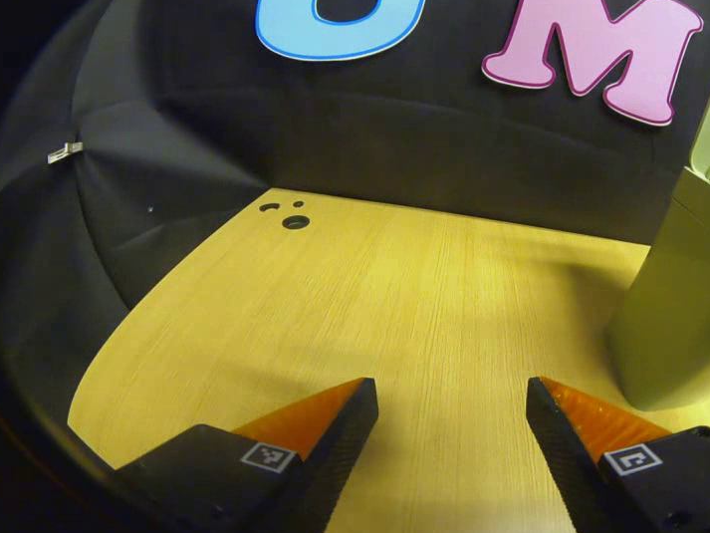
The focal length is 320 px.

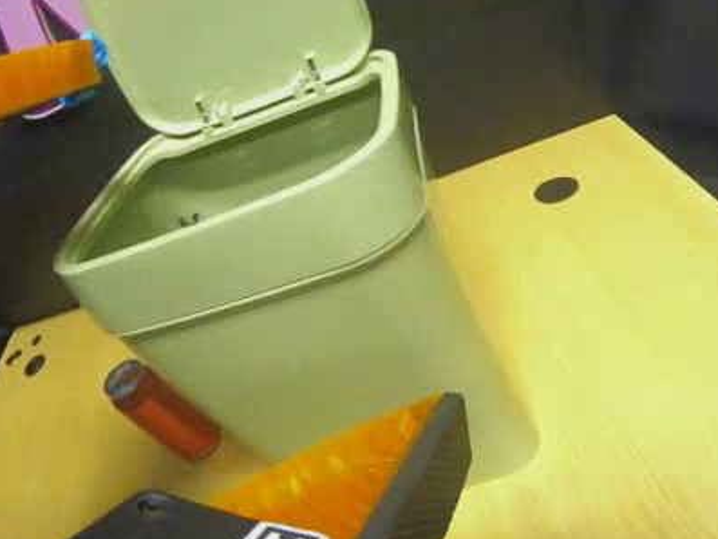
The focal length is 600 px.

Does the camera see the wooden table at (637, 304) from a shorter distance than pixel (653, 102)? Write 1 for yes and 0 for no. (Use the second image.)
1
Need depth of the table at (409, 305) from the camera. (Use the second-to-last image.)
Approx. 43.1 cm.
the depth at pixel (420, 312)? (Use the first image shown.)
Approx. 41.9 cm.
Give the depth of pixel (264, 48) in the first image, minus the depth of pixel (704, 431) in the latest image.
6.8 cm.
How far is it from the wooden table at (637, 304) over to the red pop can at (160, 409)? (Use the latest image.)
Approx. 45.3 cm.
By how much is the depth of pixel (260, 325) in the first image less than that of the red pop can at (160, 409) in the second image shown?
10.4 cm.
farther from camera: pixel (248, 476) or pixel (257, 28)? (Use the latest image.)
Pixel (248, 476).
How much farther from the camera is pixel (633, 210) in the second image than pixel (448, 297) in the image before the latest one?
12.6 cm.
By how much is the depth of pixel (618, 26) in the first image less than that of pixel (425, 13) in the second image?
36.0 cm.
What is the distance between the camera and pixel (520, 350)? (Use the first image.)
Approx. 35.0 cm.
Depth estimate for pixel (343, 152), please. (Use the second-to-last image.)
Approx. 55.9 cm.
